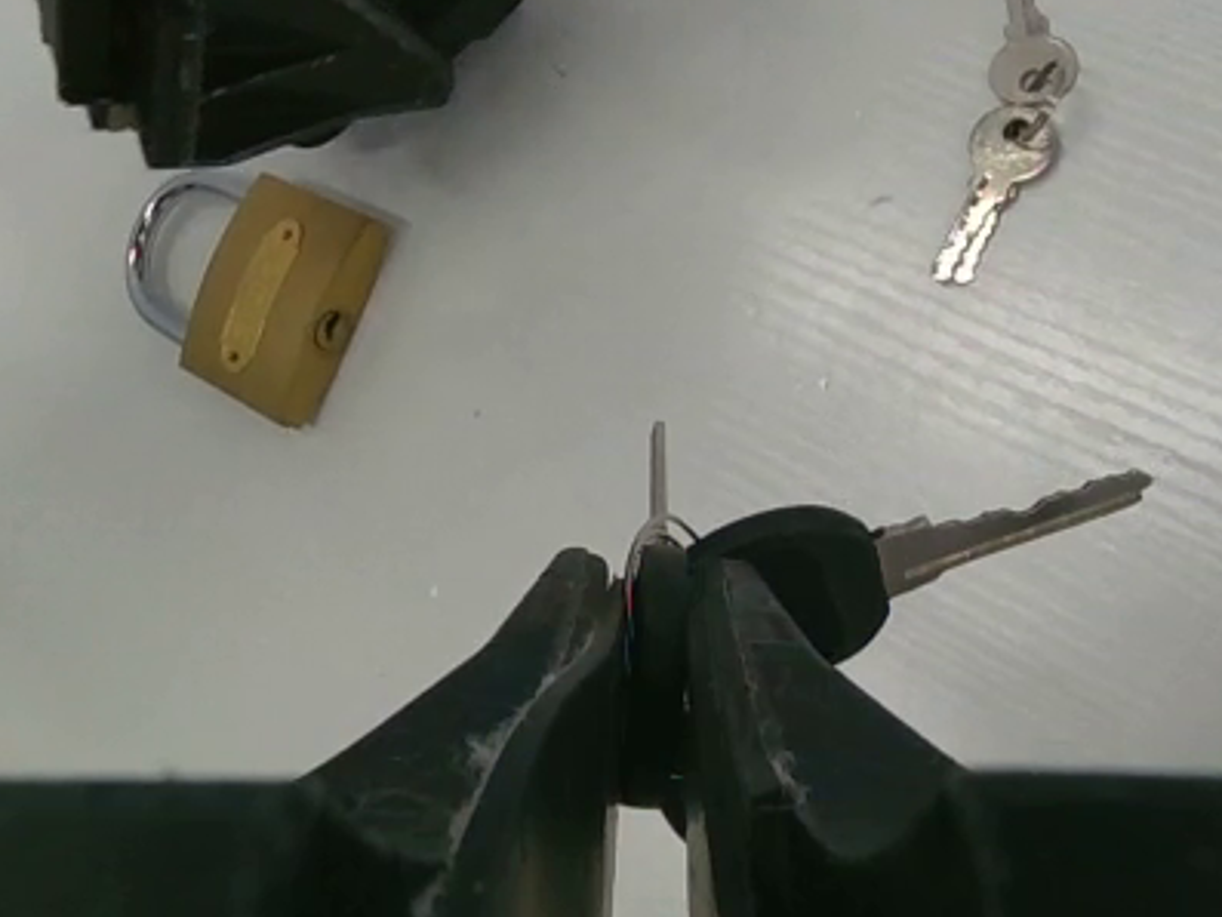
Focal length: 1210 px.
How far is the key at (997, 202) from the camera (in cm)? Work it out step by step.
True size ≈ 4.1 cm
Edge pixels: (975, 277), (1026, 106)
Size in pixels = sqrt((1026 - 975)^2 + (277 - 106)^2) = 178 px
Depth = focal length * true size / size in pixels = 1210 * 4.1 / 178 = 27.9 cm
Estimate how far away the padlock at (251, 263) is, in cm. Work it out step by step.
True size ≈ 6.6 cm
Edge pixels: (198, 378), (290, 183)
Size in pixels = sqrt((290 - 198)^2 + (378 - 183)^2) = 216 px
Depth = focal length * true size / size in pixels = 1210 * 6.6 / 216 = 37.0 cm
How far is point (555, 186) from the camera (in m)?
0.339
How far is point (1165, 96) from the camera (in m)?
0.270
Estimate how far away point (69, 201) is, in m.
0.432
